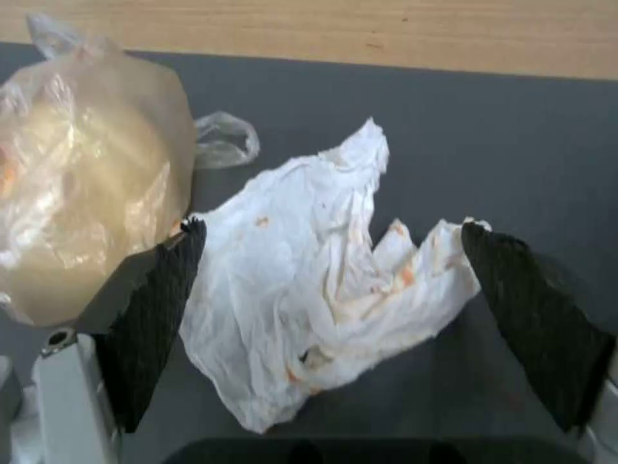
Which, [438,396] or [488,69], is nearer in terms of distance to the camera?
[438,396]

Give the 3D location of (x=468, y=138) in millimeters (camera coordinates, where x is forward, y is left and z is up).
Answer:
(166, -85, 37)

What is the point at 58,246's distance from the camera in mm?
116

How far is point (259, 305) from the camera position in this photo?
0.112 metres

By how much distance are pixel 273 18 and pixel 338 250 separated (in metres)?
0.188

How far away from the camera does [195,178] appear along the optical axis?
167 mm

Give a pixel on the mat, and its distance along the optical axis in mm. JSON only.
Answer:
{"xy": [514, 129], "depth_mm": 166}

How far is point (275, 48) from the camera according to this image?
22.5 centimetres

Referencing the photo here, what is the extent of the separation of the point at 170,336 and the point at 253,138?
0.101m

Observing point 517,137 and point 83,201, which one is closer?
point 83,201

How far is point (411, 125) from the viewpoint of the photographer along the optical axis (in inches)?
6.83

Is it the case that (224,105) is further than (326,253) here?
Yes

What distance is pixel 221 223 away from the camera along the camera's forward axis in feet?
0.428

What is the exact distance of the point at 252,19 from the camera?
0.811 feet

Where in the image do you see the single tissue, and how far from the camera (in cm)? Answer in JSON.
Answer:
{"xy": [315, 259], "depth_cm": 11.6}

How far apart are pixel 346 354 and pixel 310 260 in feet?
0.091

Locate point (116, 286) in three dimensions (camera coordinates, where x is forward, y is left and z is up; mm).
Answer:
(84, 52, -11)

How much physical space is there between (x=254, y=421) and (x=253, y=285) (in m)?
0.035

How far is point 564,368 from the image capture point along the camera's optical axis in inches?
3.05
